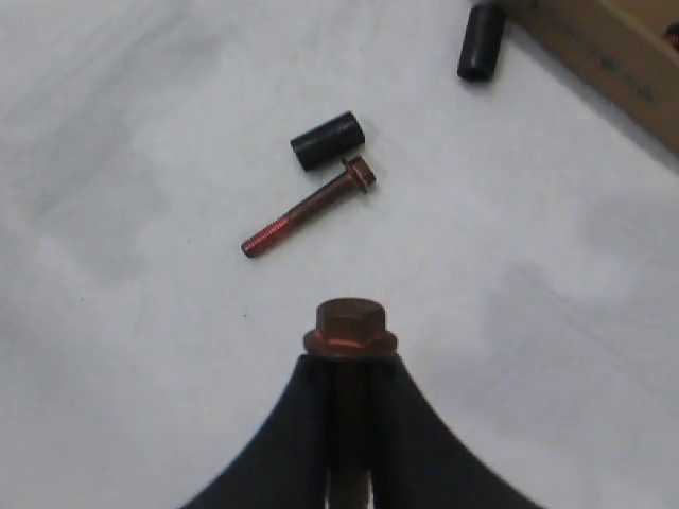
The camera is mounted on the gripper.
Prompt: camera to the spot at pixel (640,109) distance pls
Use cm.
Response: ~24.2 centimetres.

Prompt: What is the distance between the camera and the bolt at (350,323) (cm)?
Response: ~9.9 centimetres.

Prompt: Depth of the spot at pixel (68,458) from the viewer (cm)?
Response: ~25.4 centimetres.

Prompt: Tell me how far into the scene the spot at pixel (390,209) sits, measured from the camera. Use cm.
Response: ~26.3 centimetres.

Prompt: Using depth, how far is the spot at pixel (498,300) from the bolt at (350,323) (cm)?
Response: ~17.3 centimetres.

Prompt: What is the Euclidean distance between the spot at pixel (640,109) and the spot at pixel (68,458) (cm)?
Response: ~31.8 centimetres.

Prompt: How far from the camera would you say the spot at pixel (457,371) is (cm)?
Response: ~25.1 centimetres.

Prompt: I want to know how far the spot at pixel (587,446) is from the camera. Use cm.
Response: ~24.4 centimetres.

